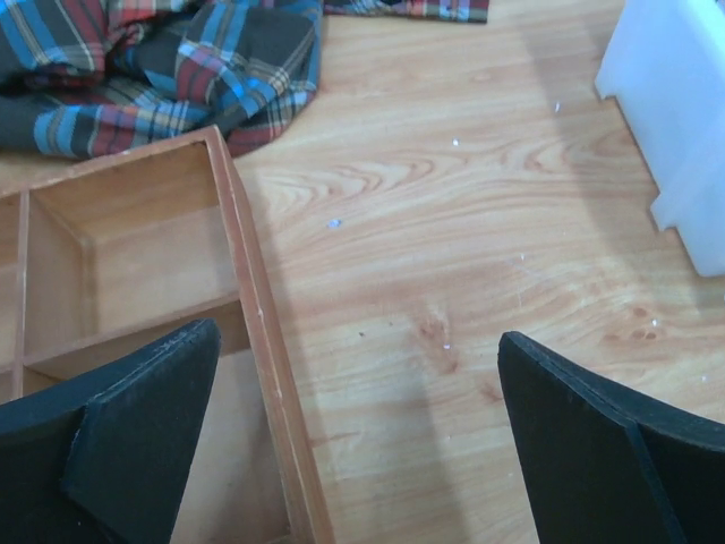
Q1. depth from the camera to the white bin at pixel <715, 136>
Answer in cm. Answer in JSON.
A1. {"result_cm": 18.7}

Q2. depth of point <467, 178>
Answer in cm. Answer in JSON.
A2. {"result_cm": 25.9}

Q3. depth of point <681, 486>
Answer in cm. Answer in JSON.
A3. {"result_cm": 6.5}

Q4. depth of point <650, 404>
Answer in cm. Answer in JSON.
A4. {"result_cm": 9.2}

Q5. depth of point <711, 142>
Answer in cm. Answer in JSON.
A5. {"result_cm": 19.0}

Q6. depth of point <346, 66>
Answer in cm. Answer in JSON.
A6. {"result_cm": 30.8}

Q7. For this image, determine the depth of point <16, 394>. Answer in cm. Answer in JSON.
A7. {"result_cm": 16.5}

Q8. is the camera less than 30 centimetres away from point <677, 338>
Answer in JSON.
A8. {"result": true}

